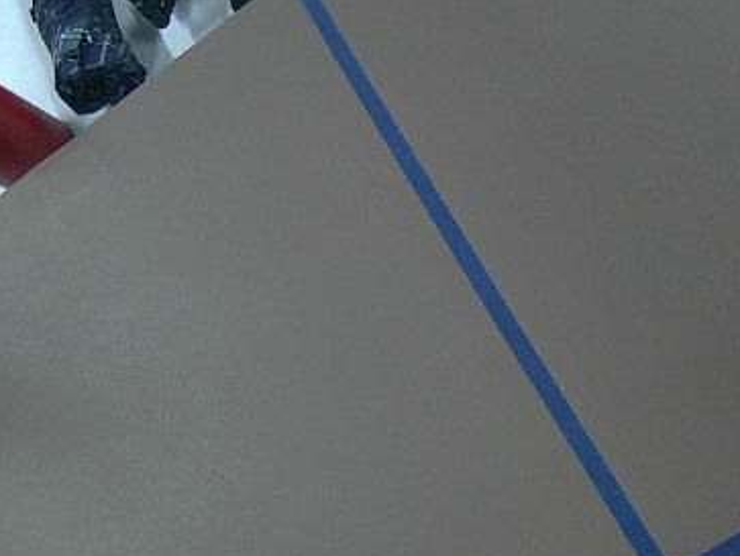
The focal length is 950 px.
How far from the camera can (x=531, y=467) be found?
44.3cm

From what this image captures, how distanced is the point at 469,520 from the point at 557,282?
0.124m

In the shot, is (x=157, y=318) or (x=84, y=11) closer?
(x=157, y=318)

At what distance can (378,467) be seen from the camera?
1.555 feet

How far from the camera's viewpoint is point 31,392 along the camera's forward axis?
0.570 m

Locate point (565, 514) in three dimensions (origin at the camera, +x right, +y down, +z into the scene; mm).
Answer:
(91, 110, 431)

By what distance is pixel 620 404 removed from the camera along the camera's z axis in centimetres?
43.4

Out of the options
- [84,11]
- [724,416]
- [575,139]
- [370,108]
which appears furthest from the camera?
[84,11]

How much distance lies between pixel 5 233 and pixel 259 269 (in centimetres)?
18.2

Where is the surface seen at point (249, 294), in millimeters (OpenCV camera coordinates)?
(-66, 9, 530)

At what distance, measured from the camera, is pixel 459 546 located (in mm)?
447

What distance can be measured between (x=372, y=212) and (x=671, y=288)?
164 mm

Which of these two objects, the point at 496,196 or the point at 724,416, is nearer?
the point at 724,416

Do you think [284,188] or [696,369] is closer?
[696,369]

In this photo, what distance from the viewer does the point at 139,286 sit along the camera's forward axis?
0.560m

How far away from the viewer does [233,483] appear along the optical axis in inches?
19.82

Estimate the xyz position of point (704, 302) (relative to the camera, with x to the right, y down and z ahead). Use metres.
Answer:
(0.156, 0.011, 0.431)

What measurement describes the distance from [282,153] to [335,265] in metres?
0.076

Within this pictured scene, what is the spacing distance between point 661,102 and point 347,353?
20.2 cm

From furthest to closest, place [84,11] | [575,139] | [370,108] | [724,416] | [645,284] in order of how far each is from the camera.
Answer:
[84,11], [370,108], [575,139], [645,284], [724,416]

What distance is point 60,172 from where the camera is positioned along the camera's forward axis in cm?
60.4

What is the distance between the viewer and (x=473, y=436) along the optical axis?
458mm

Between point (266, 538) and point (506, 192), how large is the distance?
0.217 m
